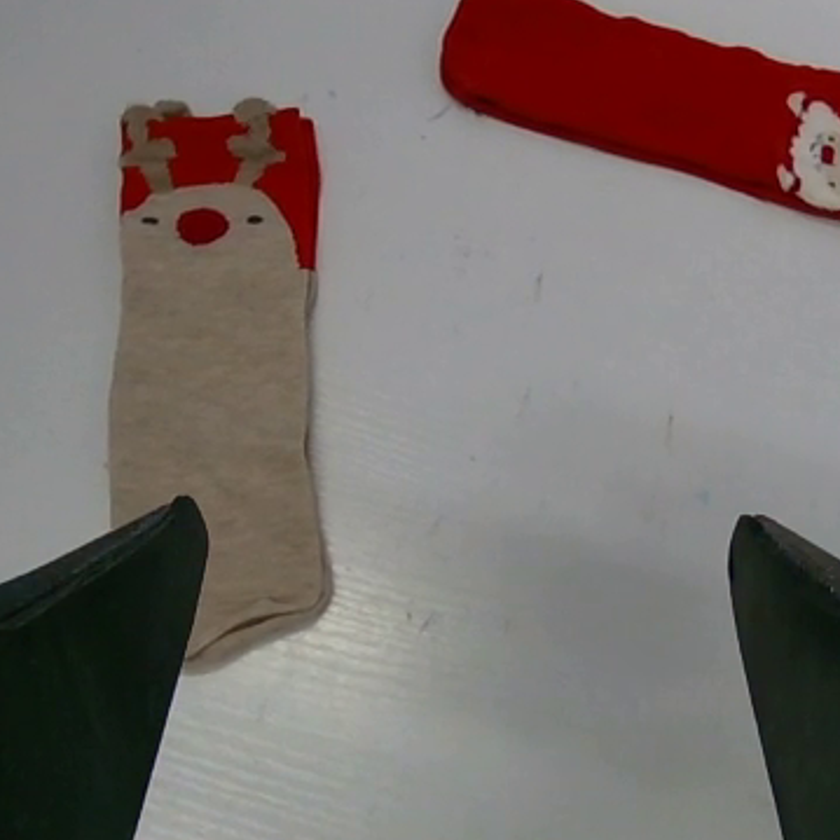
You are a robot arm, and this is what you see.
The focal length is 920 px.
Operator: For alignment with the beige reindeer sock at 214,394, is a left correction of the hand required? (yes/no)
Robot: Yes.
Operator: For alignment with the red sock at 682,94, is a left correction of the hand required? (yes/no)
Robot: No.
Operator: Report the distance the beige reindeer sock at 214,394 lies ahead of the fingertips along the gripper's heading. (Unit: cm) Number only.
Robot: 15.8
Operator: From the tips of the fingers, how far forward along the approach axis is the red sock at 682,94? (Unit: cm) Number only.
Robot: 33.2
